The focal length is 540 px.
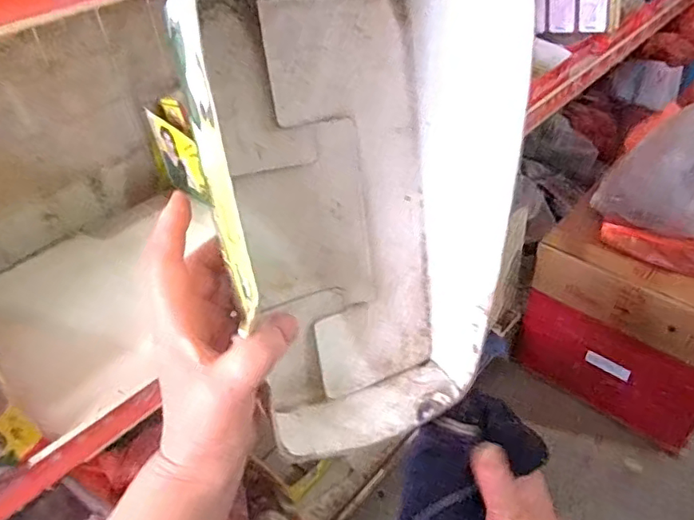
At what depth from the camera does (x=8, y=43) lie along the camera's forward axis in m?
0.623

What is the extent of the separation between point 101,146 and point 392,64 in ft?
1.743

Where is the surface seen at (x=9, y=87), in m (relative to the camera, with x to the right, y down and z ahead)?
(-0.373, -0.190, 0.642)

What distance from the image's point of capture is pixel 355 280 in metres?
0.348

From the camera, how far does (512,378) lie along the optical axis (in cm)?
107.3

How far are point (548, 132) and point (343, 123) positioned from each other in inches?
47.40

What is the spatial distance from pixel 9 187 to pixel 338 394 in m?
0.531

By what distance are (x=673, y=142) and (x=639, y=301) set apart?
27.0 cm

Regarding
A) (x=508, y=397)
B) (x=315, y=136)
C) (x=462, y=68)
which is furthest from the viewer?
(x=508, y=397)

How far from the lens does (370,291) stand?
354 millimetres

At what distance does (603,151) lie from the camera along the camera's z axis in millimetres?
1316

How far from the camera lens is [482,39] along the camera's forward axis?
256 mm

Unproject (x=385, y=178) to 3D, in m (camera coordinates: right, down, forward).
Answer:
(0.025, -0.049, 0.336)

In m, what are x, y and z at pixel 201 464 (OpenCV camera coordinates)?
(-0.074, 0.107, 0.281)

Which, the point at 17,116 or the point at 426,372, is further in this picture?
the point at 17,116

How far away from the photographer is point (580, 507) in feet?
3.180

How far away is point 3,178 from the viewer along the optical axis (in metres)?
0.674

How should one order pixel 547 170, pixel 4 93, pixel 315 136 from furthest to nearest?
pixel 547 170
pixel 4 93
pixel 315 136

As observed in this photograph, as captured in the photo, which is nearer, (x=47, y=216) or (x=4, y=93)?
(x=4, y=93)

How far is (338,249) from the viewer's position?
1.111 ft

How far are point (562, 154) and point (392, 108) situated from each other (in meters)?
1.184

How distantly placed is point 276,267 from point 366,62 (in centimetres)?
12.9

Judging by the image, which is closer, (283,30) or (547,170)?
(283,30)
